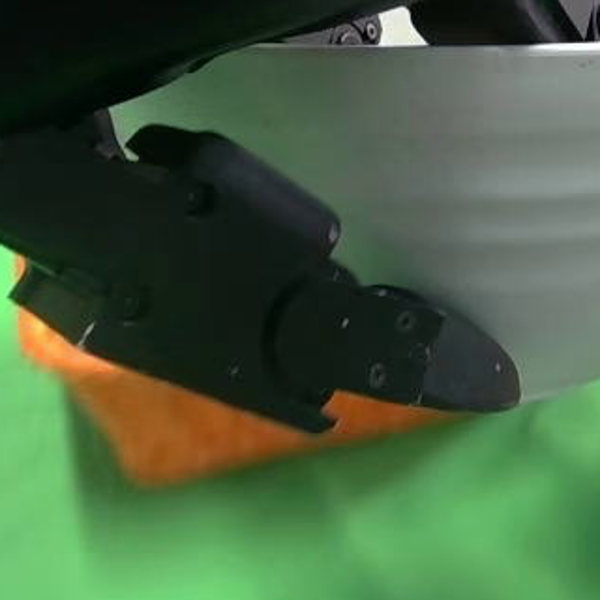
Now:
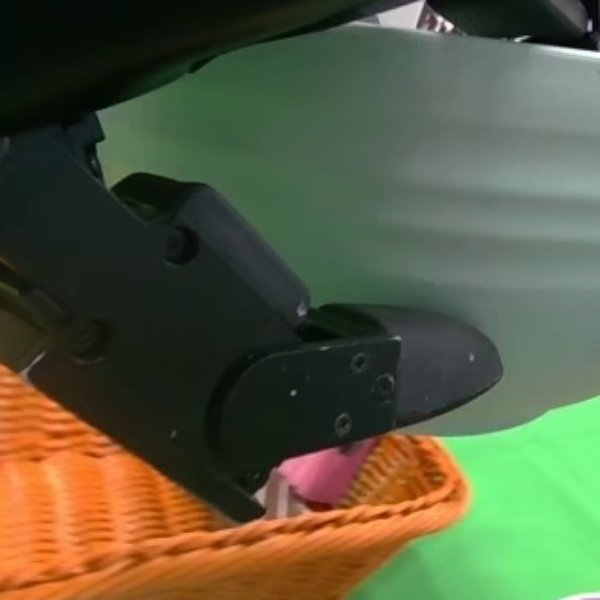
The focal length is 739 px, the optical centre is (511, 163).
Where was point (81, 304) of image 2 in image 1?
on the gripper
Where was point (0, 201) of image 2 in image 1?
on the gripper
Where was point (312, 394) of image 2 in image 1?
on the gripper
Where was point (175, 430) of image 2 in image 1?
on the gripper
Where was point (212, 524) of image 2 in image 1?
hidden
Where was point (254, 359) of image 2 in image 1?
on the gripper
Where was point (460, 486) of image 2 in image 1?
out of view
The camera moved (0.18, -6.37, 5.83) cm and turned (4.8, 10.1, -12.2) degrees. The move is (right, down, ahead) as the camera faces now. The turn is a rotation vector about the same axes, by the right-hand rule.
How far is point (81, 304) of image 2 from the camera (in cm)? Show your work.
Match in image 1: it moves with the camera, so can't triangulate
Estimated depth ≈ 6.2 cm
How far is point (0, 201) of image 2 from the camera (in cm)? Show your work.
Match in image 1: it moves with the camera, so can't triangulate
Estimated depth ≈ 5.6 cm
